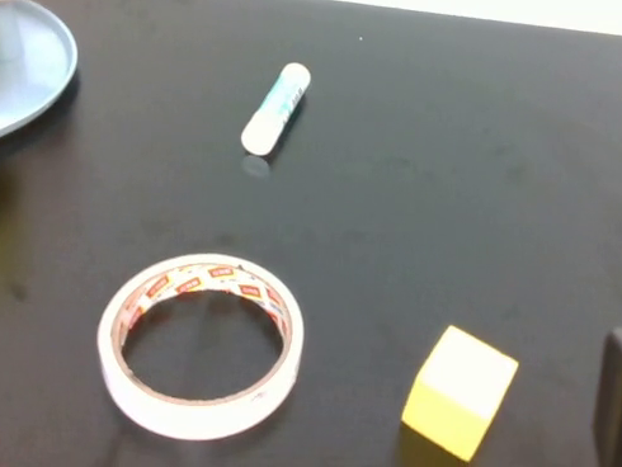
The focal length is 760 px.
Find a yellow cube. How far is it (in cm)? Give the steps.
Pixel: (458, 392)
Endpoints: (431, 441), (484, 343)
Apparent size = √((484 − 431)² + (441 − 343)²) = 111 px
True size ≈ 5.1 cm
Distance from the camera = focal length × true size ÷ apparent size = 760 × 5.1 ÷ 111 = 34.9 cm
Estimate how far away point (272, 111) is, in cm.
50.2
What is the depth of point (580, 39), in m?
0.659
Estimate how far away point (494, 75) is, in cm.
60.0
